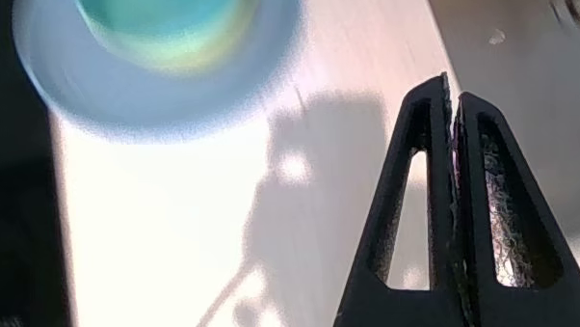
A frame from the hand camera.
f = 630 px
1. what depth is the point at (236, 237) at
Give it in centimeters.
42.1 centimetres.
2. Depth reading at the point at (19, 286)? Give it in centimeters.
42.8 centimetres.
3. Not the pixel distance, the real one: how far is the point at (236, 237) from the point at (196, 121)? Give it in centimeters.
8.5 centimetres.
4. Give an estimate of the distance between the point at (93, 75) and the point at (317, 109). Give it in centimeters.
16.0 centimetres.
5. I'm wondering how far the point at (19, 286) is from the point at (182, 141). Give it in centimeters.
13.4 centimetres.
